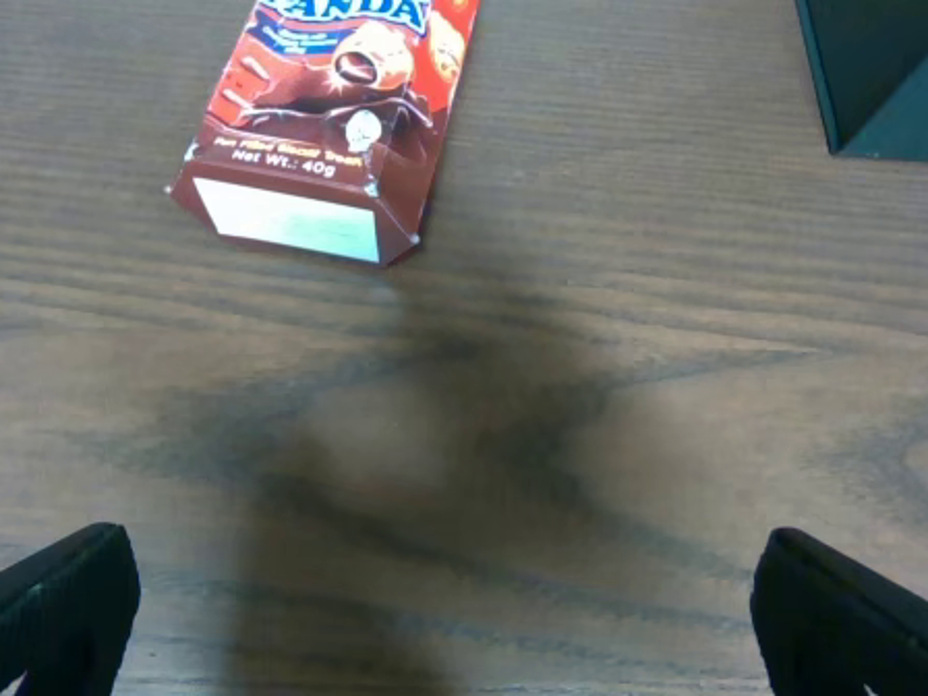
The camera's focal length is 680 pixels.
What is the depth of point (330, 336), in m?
0.214
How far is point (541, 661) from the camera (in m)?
0.180
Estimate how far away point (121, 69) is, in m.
0.252
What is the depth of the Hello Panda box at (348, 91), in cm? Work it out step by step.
Physical size ≈ 7.0 cm
Edges: (229, 61), (447, 116)
Apparent size = sqrt((447 - 229)^2 + (116 - 61)^2) = 225 px
Depth = focal length * physical size / apparent size = 680 * 7.0 / 225 = 21.2 cm
